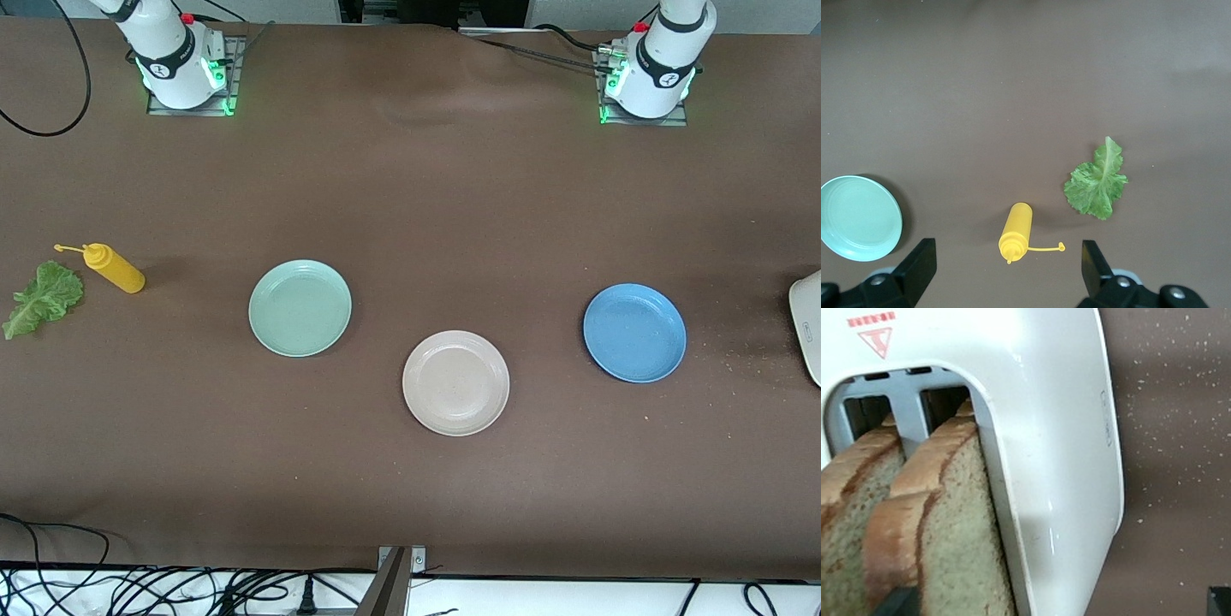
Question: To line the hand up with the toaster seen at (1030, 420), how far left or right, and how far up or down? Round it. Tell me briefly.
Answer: Shift 2 cm left and 5 cm up.

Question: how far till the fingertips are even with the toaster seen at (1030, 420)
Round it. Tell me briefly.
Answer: I'd say 6 cm.

